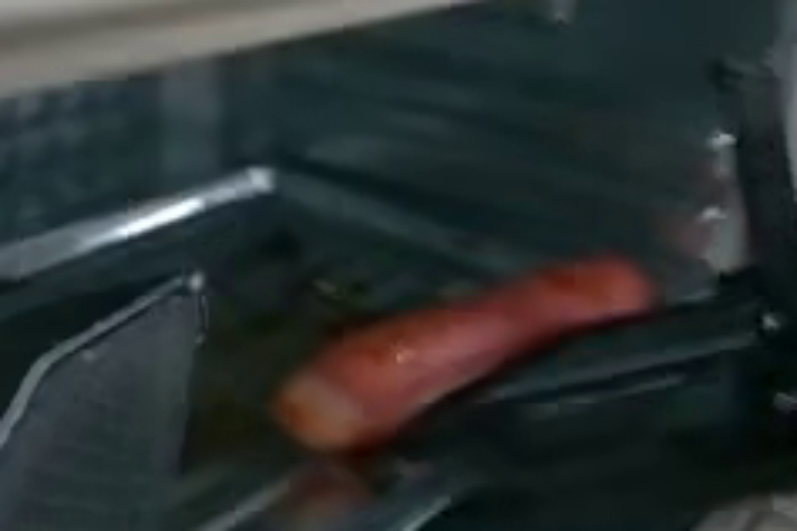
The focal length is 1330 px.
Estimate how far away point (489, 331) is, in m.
0.263
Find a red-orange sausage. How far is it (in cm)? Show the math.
Location: (462, 347)
Edge pixels: (284, 429), (624, 259)
Apparent span = sqrt((624 - 284)^2 + (429 - 259)^2) = 380 px
Actual span ≈ 8.0 cm
Depth = focal length * actual span / apparent span = 1330 * 8.0 / 380 = 28.0 cm
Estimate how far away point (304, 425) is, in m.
0.255
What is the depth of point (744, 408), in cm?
24.6
